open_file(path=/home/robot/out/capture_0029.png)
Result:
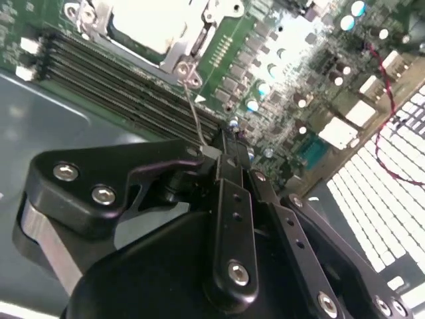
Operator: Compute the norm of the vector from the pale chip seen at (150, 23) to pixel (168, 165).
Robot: 0.117 m
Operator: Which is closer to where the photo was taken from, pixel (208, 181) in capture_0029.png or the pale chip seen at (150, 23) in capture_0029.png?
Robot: Pixel (208, 181) in capture_0029.png
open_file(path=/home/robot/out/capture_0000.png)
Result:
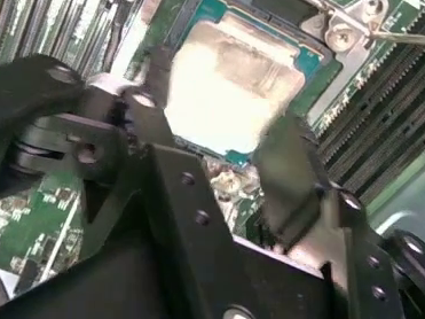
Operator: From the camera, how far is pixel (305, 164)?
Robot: 0.134 m
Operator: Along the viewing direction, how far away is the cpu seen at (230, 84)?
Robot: 0.153 m
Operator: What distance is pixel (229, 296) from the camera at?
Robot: 0.067 m
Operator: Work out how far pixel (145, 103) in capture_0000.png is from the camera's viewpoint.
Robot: 0.114 m
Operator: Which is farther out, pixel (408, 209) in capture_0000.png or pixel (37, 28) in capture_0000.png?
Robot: Pixel (408, 209) in capture_0000.png
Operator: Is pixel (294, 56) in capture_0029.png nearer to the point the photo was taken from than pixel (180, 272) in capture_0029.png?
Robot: No
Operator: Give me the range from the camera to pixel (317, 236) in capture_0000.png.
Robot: 0.111 m
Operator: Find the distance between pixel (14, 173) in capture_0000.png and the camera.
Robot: 0.094 m
